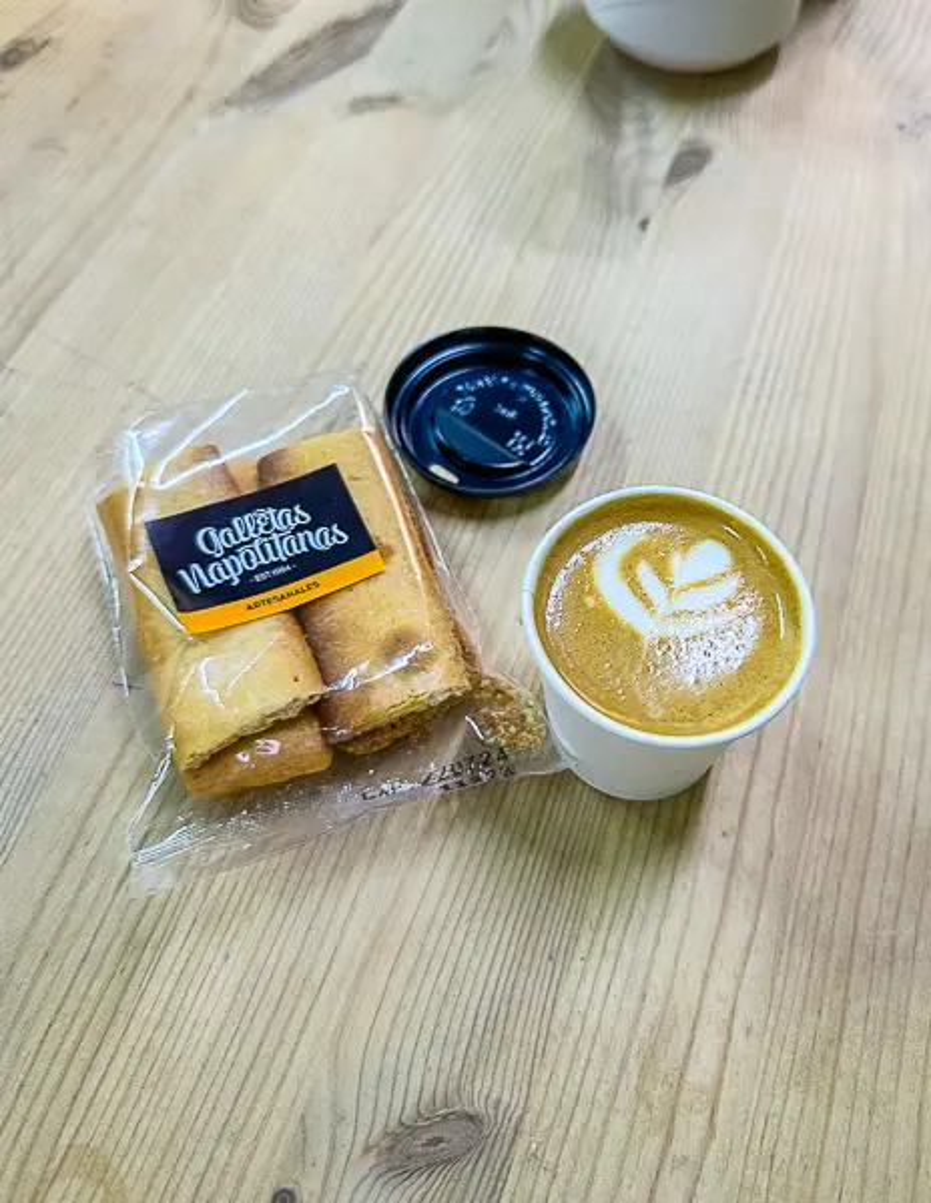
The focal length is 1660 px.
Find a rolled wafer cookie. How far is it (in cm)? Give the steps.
Location: (207, 662)
Opposite edges: (147, 482), (255, 782)
Size in the image = √((255 − 147)² + (782 − 482)²) = 319 px
Physical size ≈ 10.3 cm
Distance from the camera = focal length × physical size ÷ size in the image = 1660 × 10.3 ÷ 319 = 53.6 cm
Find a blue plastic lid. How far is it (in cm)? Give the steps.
Location: (490, 410)
Opposite edges: (386, 410), (592, 412)
Size in the image = √((592 − 386)² + (412 − 410)²) = 206 px
Physical size ≈ 7.6 cm
Distance from the camera = focal length × physical size ÷ size in the image = 1660 × 7.6 ÷ 206 = 61.2 cm
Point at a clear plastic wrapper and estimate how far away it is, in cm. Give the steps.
Location: (287, 630)
Opposite edges: (211, 406), (352, 819)
Size in the image = √((352 − 211)² + (819 − 406)²) = 436 px
Physical size ≈ 14.3 cm
Distance from the camera = focal length × physical size ÷ size in the image = 1660 × 14.3 ÷ 436 = 54.4 cm
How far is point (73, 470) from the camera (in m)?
0.598
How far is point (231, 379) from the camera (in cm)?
62.3
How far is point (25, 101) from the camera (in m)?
0.693
